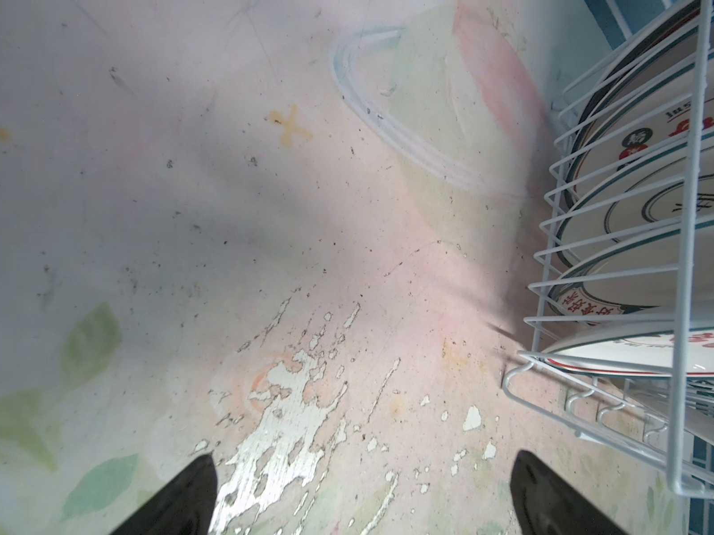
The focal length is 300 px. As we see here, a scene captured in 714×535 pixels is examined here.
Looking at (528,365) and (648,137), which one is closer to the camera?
(648,137)

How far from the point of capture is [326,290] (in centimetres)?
17.7

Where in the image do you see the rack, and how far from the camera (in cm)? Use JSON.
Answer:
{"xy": [508, 377], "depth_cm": 25.3}

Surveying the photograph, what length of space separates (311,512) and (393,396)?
0.255ft

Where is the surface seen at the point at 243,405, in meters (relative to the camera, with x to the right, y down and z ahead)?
(-0.057, 0.066, 0.149)

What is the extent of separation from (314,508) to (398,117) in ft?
0.775

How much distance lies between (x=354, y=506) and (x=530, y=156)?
314 mm

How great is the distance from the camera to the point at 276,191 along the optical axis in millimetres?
167

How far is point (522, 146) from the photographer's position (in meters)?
0.288

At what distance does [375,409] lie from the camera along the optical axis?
0.614ft

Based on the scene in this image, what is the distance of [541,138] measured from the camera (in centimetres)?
30.5

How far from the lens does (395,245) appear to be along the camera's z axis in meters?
0.205

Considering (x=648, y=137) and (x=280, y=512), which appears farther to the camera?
(x=648, y=137)

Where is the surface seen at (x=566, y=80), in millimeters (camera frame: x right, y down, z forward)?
(227, -188, 336)

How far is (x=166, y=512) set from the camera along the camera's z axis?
6.7 centimetres

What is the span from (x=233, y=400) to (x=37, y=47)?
15.7cm

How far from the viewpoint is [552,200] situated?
30.5cm

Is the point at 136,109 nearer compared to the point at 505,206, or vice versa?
the point at 136,109
